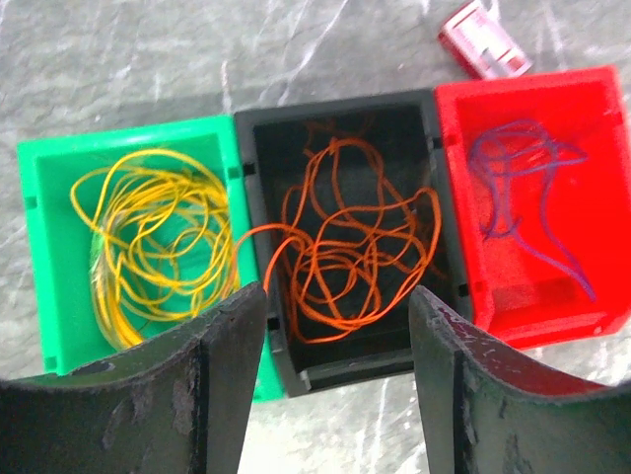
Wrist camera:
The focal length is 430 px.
How far is pixel (x=221, y=112) from where the picture was taken? A rough figure will do.
Answer: 334 millimetres.
I'd like the distance from the camera to pixel (x=105, y=350). A rough figure will do.
Answer: 280 millimetres.
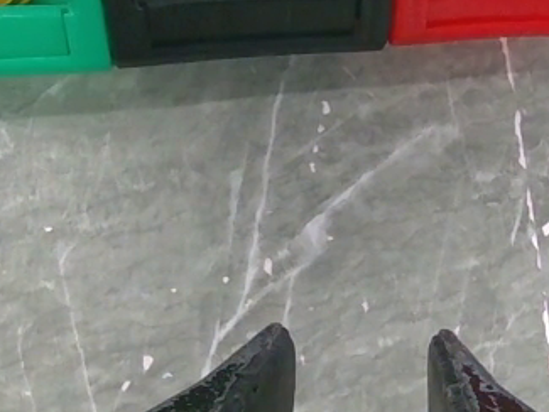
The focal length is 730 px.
How far is pixel (x=446, y=267) from where the picture was taken? A rough figure will do.
Answer: 348 millimetres.
I'd like the distance from the camera to pixel (x=499, y=365). A rough figure will do.
Answer: 340 millimetres.
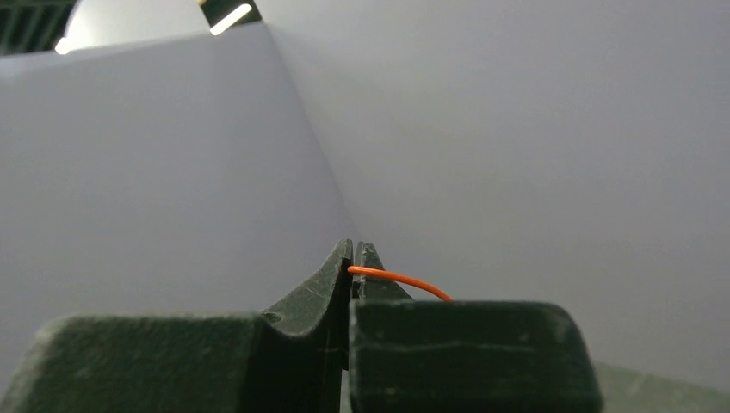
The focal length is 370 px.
How far is pixel (x=72, y=101) from where the picture was taken? A rough figure will do.
Answer: 637 millimetres.
I'd like the distance from the camera to pixel (x=433, y=339). A rough figure will do.
Answer: 32 millimetres.
